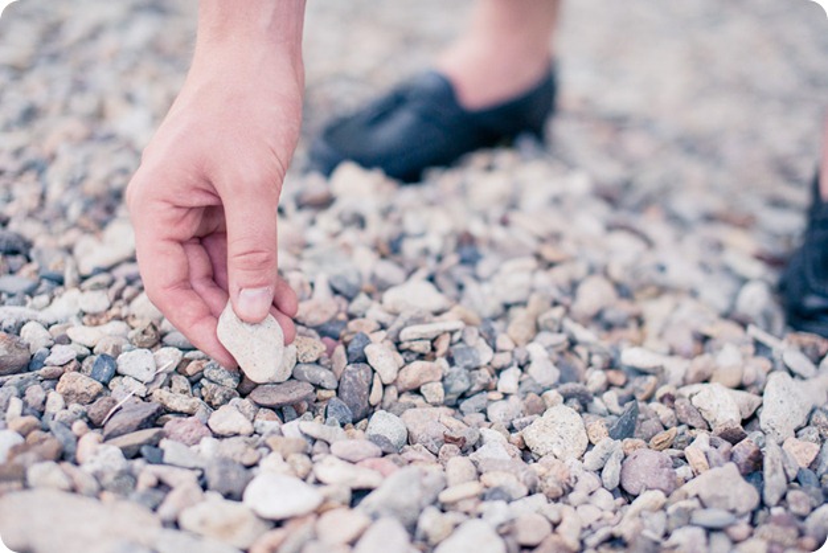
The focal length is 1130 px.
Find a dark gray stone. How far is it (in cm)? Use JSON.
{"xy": [282, 393], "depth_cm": 62.7}
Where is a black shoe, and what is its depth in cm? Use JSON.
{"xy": [429, 128], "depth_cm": 92.3}
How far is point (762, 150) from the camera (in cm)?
104.1
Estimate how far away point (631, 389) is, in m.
0.687
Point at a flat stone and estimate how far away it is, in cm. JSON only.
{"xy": [224, 521], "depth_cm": 54.2}
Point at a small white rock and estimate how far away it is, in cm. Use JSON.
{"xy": [254, 345], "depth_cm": 61.4}
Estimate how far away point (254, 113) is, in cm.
60.5
